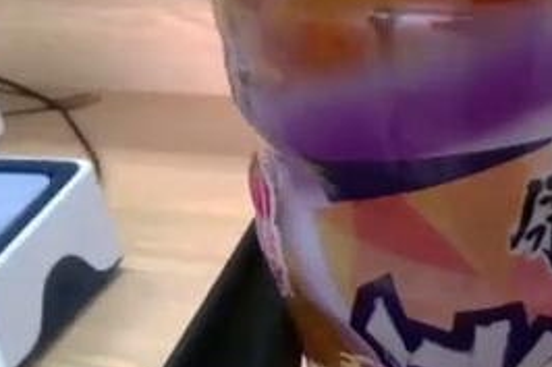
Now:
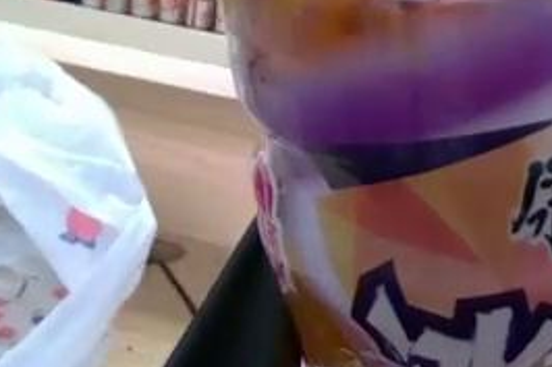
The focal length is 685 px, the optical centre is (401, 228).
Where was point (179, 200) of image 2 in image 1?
[88, 57]
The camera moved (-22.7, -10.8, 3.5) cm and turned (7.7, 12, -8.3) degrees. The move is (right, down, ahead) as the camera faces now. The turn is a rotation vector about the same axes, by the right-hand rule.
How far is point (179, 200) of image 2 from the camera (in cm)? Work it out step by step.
In image 1: (88, 57)
Lens distortion: small
Without the rotation = (88, 57) rotated by (-7.7, -12, 8.3) degrees = (-67, 79)
Shift in x = -67 - 179 = -246 px
Pixels from centre = -67 - 401 = -468 px
Depth = (focal length * move right - pixels from centre * move ahead) / shift = (685 * (-22.7) - (-468) * 3.5) / (-246) = (-15549.5 - (-1638)) / (-246) = -13911.5 / (-246) = 56.6 cm
